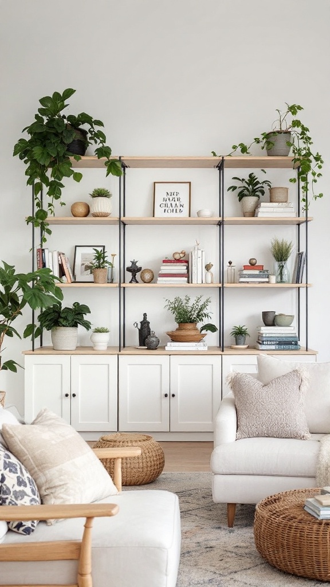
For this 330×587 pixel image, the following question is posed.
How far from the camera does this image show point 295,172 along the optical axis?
5363 millimetres

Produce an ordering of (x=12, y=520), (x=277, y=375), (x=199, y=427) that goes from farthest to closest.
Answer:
(x=199, y=427) → (x=277, y=375) → (x=12, y=520)

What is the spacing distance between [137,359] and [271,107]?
243cm

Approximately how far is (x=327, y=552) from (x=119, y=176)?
10.9 ft

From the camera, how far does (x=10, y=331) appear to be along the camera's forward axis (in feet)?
15.6

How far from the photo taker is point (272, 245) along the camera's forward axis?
17.5 feet

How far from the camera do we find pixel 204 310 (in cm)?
538

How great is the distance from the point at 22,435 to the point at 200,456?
2.46 meters

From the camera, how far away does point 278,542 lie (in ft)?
8.32

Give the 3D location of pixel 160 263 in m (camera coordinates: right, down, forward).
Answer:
(-0.04, -0.26, 5.40)

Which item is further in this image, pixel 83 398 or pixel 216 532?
pixel 83 398

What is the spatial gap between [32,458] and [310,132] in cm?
400

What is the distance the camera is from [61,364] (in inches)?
195

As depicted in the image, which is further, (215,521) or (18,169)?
(18,169)

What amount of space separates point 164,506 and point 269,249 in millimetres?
3312

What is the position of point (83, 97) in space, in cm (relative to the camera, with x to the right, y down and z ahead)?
(-70, -169, 540)

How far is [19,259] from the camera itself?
213 inches

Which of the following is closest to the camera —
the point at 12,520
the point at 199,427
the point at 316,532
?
the point at 12,520

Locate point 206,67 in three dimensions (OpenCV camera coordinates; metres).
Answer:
(0.36, -1.94, 5.37)

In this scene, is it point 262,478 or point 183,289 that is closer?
point 262,478

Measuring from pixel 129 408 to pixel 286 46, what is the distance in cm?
332

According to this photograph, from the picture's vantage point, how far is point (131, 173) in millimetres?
5418

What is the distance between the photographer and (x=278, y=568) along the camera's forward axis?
103 inches
